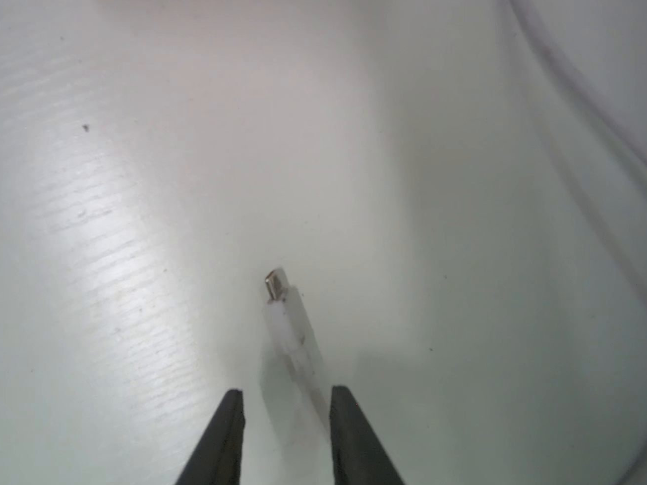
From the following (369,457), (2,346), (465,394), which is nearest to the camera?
(369,457)

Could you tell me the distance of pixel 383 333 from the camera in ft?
0.400

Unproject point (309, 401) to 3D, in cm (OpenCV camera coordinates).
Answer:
(-0.6, 5.2, 12.0)

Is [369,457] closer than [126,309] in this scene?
Yes

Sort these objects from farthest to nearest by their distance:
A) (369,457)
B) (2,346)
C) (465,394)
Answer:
(465,394) → (2,346) → (369,457)

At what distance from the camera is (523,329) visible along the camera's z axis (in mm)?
133

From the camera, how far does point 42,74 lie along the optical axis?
87 mm

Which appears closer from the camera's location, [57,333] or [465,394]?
[57,333]

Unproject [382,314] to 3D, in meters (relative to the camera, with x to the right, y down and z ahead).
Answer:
(0.020, 0.023, 0.121)

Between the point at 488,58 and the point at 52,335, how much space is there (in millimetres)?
166

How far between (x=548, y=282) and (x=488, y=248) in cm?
2.7

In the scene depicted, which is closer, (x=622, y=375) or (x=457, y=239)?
(x=457, y=239)

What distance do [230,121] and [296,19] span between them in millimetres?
36

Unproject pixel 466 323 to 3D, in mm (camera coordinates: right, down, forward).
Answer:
(50, 26, 128)

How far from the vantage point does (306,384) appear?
0.391ft

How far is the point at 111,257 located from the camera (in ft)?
0.326

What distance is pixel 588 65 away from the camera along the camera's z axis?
122mm

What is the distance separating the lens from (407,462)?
13.2cm

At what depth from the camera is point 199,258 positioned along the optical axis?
10.5 cm

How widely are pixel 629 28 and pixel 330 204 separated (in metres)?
0.117

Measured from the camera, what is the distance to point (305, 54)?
0.102 metres

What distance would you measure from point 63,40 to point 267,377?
0.118 metres

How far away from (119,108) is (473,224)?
4.77 inches
